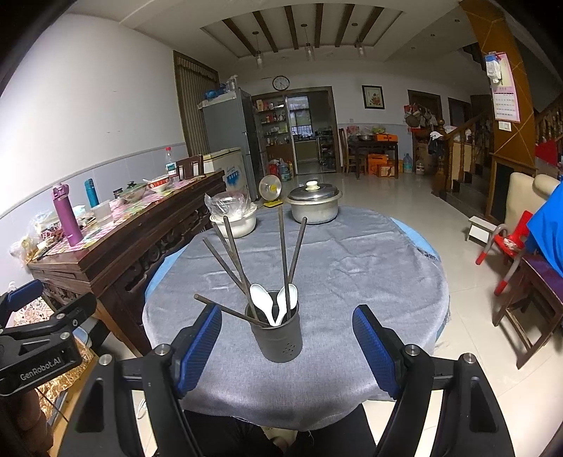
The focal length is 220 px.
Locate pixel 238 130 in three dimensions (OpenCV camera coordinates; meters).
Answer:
(-0.681, -1.710, 2.764)

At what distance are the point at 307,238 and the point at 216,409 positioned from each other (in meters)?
0.553

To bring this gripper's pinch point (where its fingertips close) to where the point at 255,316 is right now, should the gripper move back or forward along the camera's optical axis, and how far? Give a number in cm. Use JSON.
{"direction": "forward", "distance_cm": 18.8}

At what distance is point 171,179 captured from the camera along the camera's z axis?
3.551 feet

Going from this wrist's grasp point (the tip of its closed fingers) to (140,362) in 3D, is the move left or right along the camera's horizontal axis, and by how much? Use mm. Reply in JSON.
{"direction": "left", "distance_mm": 62}

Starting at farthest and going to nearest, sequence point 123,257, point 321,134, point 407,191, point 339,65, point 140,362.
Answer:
point 321,134
point 339,65
point 407,191
point 123,257
point 140,362

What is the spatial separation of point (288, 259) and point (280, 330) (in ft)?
1.079

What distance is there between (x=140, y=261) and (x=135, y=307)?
14.6cm

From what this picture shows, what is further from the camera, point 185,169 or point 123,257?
point 185,169

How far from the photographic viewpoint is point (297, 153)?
16.234 ft

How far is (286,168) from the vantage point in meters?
4.436

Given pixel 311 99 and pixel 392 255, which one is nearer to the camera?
pixel 392 255

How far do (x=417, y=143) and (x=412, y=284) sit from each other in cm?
516.1

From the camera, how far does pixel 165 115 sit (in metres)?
1.873

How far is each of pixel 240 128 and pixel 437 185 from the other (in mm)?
3151

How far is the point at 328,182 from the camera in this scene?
3841 millimetres

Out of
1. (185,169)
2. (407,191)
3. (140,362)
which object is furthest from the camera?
(407,191)

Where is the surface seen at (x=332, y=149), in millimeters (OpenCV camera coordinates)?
(1134, -2358, 4735)

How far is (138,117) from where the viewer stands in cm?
146.2

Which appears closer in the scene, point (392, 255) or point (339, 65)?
point (392, 255)

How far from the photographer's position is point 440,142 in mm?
2223

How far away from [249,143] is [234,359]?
3.154 metres

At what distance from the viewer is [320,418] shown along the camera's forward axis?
24.2 cm

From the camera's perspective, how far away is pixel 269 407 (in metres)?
0.255

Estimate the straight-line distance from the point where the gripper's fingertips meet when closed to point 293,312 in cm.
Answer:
19.0

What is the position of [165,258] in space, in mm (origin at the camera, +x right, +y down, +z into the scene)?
(-423, 36, 684)

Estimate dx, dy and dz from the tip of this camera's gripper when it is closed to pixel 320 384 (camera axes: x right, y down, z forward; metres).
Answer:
(0.053, 0.172, 0.151)
